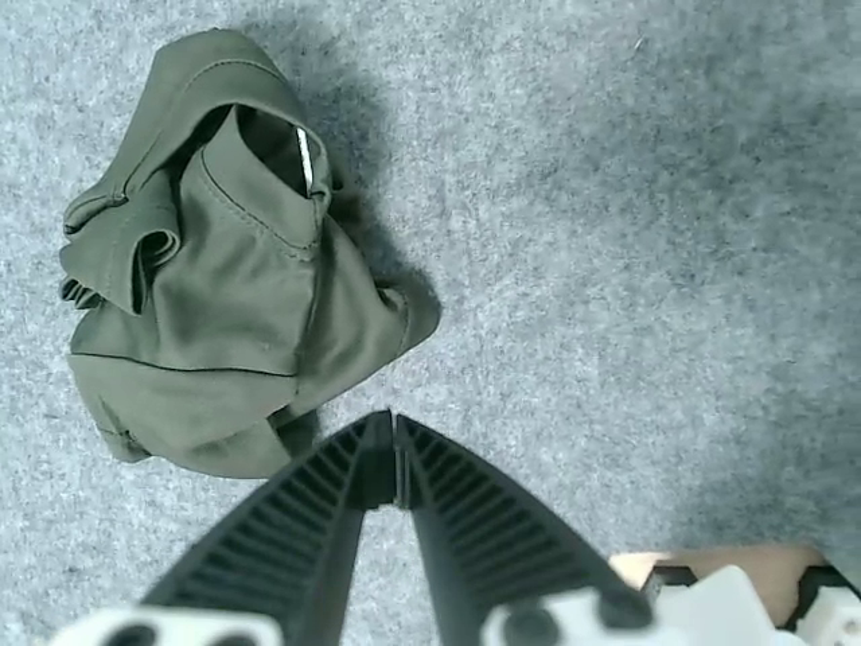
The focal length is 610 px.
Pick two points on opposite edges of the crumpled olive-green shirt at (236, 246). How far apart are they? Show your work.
Actual size: about 14.2 cm
Opposite edges: (68, 364), (342, 174)
Size in pixels = sqrt((342 - 68)^2 + (364 - 174)^2) = 333 px
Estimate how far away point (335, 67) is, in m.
0.251
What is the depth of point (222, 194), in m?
0.212
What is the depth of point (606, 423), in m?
0.240
